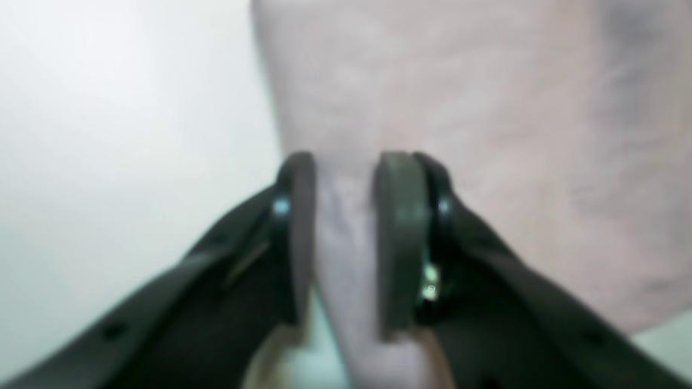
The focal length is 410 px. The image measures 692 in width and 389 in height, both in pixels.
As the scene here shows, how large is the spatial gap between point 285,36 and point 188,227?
6.2 cm

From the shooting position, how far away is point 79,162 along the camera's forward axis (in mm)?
107

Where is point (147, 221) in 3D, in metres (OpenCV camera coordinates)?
(-0.053, 0.007, 0.111)

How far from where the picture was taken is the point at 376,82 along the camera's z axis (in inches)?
5.34

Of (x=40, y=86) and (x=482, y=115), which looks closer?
(x=40, y=86)

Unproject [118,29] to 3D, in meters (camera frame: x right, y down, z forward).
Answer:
(-0.061, -0.044, 0.111)

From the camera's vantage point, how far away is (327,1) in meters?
0.129

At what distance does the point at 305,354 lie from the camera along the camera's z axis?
0.122 meters

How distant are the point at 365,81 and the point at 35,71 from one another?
0.090 metres

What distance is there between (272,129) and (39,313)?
0.250 ft

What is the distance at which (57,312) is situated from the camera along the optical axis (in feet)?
0.341

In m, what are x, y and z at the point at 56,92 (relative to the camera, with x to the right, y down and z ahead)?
(-0.074, -0.026, 0.106)

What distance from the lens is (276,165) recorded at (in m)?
0.122

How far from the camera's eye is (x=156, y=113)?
0.113 meters

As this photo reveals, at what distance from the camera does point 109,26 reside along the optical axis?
11.1cm

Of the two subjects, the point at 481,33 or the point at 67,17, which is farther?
the point at 481,33

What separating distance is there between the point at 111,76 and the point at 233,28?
0.036 metres

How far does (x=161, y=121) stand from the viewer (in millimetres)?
114
